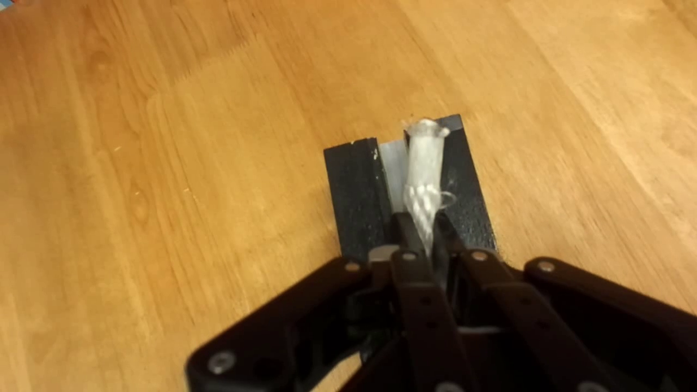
Prompt: Can you tell how far the bar at (355,185) is from the camera? Measure in cm. Digits only.
Response: 18.7

Prompt: How far apart, point to point, are the surface at (665,76) and the bar at (355,185)? Measure in cm. Digits only.
Response: 19.8

Prompt: please estimate depth for the surface at (381,242)
Measure in cm. Digits only.
Response: 17.9

Prompt: From the surface at (346,204), how far is the surface at (178,291)? Measure in cm. Digits only.
Response: 13.5

